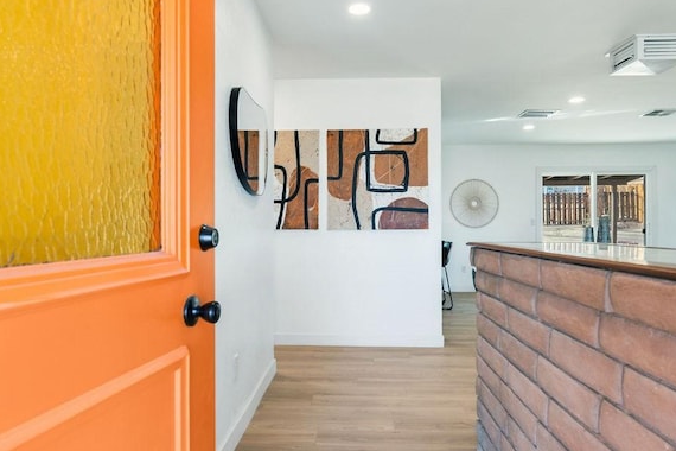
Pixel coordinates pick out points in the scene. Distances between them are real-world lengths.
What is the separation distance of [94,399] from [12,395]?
131mm

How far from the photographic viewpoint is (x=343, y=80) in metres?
3.83

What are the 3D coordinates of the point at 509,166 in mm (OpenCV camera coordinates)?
(2911, -995, 7021)

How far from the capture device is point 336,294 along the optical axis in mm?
3820

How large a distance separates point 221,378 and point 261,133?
146 centimetres

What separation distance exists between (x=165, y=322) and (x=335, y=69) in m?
3.26

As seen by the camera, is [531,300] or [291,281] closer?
[531,300]

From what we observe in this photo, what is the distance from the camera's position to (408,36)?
3.00m

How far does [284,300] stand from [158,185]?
3106 millimetres

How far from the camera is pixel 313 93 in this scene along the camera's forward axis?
3.84m

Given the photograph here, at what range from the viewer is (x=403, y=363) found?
3242 mm

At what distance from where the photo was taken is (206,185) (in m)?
0.96

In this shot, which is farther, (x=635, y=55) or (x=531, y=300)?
(x=635, y=55)

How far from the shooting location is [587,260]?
959 mm

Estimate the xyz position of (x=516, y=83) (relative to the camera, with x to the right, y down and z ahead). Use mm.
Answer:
(1737, -1378, 4033)

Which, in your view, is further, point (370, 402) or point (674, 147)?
point (674, 147)

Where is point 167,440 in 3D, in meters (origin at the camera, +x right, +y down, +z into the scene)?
(-0.32, 0.40, 0.77)

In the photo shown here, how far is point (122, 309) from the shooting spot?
25.6 inches

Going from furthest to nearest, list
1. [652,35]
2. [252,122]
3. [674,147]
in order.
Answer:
[674,147] > [652,35] > [252,122]

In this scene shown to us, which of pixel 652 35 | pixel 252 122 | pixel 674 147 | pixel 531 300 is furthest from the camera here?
pixel 674 147

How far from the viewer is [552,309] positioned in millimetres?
1140

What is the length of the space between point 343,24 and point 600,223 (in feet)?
20.8

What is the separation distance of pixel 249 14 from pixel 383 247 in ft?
7.24
